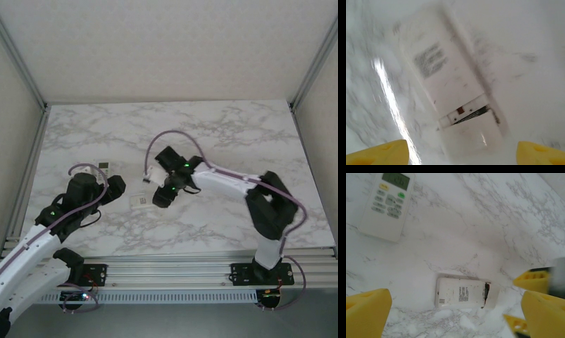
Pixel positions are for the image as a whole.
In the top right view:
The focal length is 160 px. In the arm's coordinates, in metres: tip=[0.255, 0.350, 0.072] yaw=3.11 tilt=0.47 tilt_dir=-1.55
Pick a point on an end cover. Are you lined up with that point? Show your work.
End cover: pixel (472, 138)
Where the gripper would land: (464, 130)
Error right in the image ≈ 0.007 m
Error up in the image ≈ -0.007 m
Image right, in the arm's axes = (cos(yaw), sin(yaw)) = (cos(3.11), sin(3.11)) = (-1.000, 0.032)
Image up, in the arm's axes = (-sin(yaw), cos(yaw)) = (-0.032, -1.000)
Move = error right × image right + error up × image up = 0.007 × (-1.000, 0.032) + (-0.007) × (-0.032, -1.000) = (-0.007, 0.007) m
New position = tip + move = (0.255, 0.350) + (-0.007, 0.007) = (0.248, 0.357) m
Length of the move = √((-0.007)² + 0.007²) = 0.010 m
Lined up (within 0.02 m)? 0.010 < 0.02, so yes
